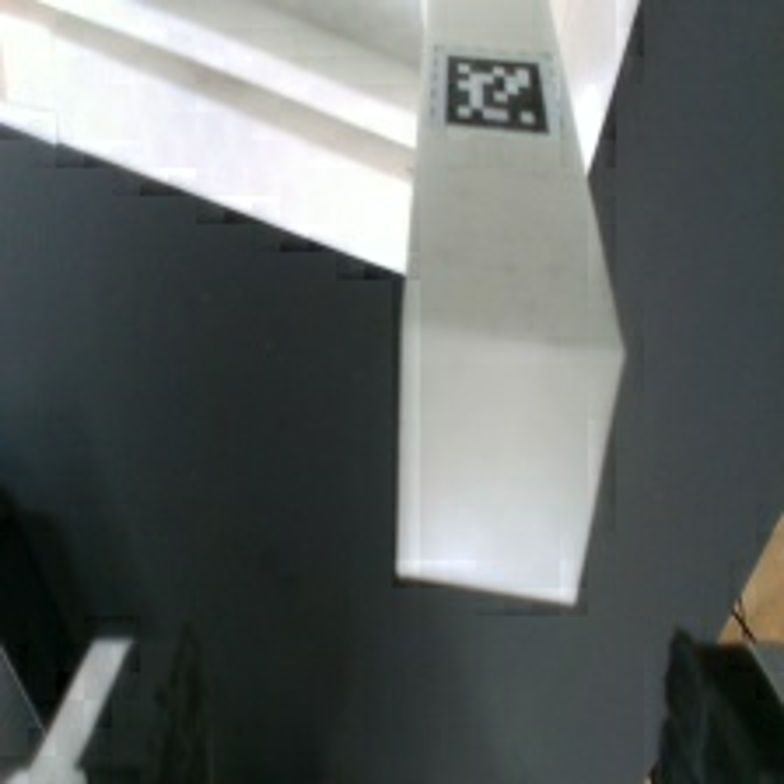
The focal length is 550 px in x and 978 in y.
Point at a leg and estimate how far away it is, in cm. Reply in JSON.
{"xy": [509, 351], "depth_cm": 7.7}
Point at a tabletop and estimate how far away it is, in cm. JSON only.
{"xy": [211, 106], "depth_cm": 17.8}
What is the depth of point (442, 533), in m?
0.088
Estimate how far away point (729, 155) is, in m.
0.222
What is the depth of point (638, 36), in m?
0.204
